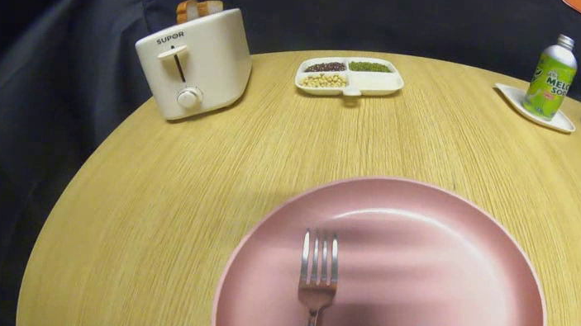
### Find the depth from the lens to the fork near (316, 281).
about 160 millimetres

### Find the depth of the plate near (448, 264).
about 152 millimetres

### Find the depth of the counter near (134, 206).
about 263 millimetres

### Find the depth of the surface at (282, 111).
about 361 millimetres

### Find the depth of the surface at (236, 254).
about 162 millimetres

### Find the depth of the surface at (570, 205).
about 175 millimetres

